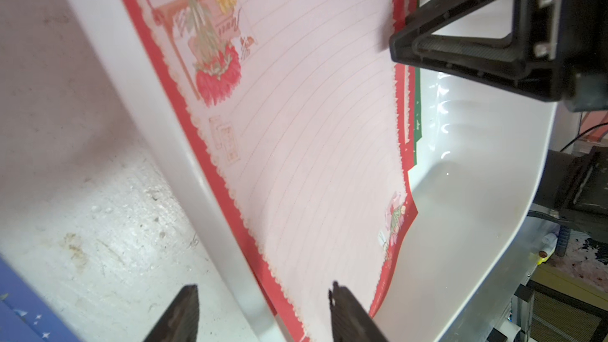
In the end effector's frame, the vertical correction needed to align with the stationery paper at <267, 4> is 3.3 in up.
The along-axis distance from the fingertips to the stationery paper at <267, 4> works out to 2.7 in.
